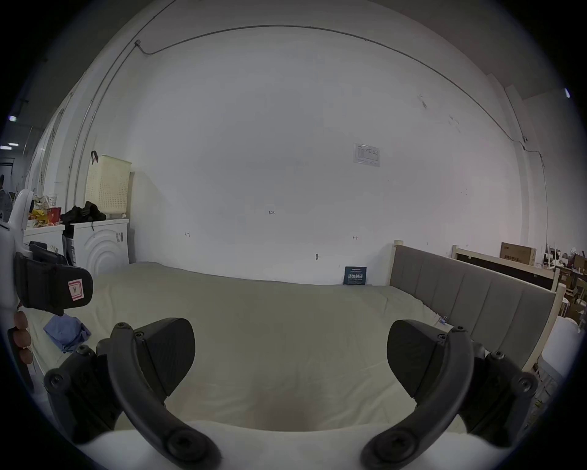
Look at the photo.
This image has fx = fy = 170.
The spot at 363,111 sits 111.4 centimetres from the camera.
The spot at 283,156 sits 113.4 centimetres from the camera.
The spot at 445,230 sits 122.6 centimetres from the camera.
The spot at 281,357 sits 45.3 centimetres from the camera.
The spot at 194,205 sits 113.9 centimetres from the camera.
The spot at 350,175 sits 116.1 centimetres from the camera.
